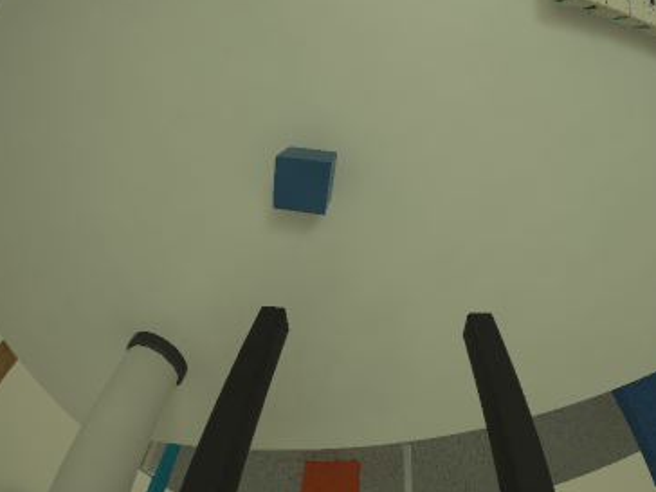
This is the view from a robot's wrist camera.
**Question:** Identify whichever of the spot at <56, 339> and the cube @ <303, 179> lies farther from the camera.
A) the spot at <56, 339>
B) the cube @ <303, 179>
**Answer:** A

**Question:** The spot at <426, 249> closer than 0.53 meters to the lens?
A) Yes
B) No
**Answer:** A

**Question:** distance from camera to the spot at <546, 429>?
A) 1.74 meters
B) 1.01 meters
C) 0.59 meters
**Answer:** A

